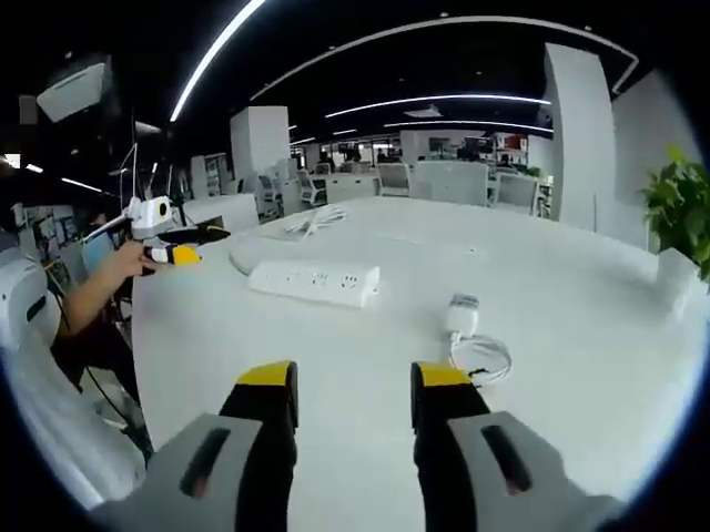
> Between the surface at [422, 413] and the surface at [295, 163], which is further from where the shot was taken? Use a full sentence.
Between the surface at [295, 163] and the surface at [422, 413], the greater distance from the camera belongs to the surface at [295, 163].
> Between the surface at [206, 353] and the surface at [274, 88], which is further from where the shot was taken? Use a full sentence.
Between the surface at [274, 88] and the surface at [206, 353], the greater distance from the camera belongs to the surface at [274, 88].
> Between the surface at [498, 326] and the surface at [292, 308], which is further from where the shot was taken? Use a full sentence.
Between the surface at [292, 308] and the surface at [498, 326], the greater distance from the camera belongs to the surface at [292, 308].
